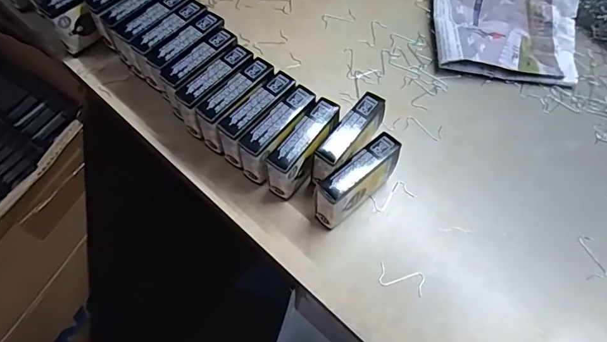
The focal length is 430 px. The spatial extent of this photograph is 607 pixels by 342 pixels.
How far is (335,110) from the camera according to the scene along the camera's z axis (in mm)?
341

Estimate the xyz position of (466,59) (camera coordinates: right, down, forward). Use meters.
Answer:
(0.158, -0.108, 0.412)

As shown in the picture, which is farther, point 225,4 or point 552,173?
point 225,4

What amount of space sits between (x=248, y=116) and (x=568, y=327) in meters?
0.288

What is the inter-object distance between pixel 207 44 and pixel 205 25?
21mm

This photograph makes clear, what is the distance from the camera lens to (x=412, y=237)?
357 mm

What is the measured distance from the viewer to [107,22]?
0.367m

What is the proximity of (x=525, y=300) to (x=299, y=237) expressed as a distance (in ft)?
0.591

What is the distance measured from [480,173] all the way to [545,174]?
0.195 ft

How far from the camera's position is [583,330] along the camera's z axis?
0.330 meters

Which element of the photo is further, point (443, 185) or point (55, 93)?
point (55, 93)

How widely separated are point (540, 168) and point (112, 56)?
0.415 meters

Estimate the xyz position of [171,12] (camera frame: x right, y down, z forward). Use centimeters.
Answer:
(-11.5, -13.8, 37.0)

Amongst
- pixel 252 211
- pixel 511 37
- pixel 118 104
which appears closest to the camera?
pixel 252 211

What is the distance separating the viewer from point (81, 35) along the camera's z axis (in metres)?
0.397

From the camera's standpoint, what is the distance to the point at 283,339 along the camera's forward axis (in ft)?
1.155

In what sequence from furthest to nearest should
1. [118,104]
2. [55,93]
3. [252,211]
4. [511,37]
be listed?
[55,93] → [511,37] → [118,104] → [252,211]

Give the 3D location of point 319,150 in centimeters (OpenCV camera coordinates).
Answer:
(1.3, -1.6, 32.7)

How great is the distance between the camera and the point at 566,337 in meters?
0.327

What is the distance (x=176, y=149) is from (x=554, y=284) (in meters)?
0.326

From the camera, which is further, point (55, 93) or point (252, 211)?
point (55, 93)

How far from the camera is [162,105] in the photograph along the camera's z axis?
0.389 metres

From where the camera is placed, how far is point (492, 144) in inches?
15.53
